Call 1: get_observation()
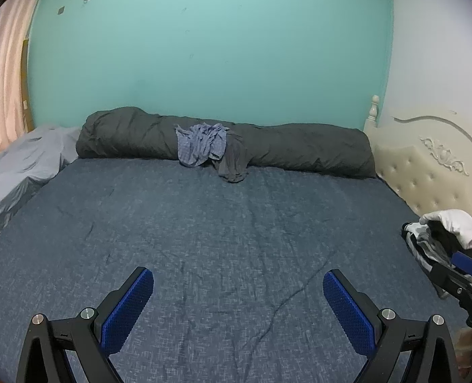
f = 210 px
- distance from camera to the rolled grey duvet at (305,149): 110 centimeters
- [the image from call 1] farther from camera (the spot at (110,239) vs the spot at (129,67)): the spot at (129,67)
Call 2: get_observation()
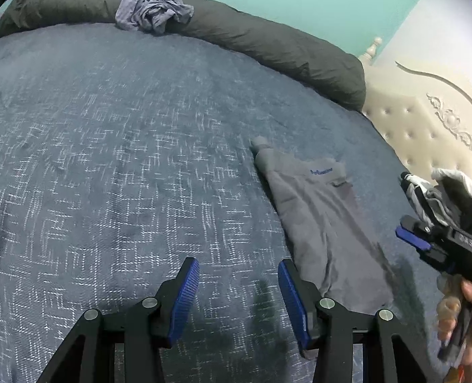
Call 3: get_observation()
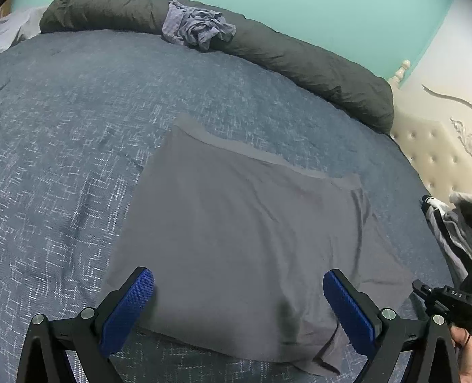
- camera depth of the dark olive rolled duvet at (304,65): 72 centimeters
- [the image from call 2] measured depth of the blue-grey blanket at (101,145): 15 centimeters
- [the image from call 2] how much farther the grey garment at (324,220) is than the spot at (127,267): 10 centimeters
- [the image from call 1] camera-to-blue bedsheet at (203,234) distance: 63 centimeters
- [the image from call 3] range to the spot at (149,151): 21 centimeters
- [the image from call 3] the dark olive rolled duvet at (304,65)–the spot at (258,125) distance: 61 centimeters
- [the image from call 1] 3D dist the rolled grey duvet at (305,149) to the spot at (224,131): 45 centimeters
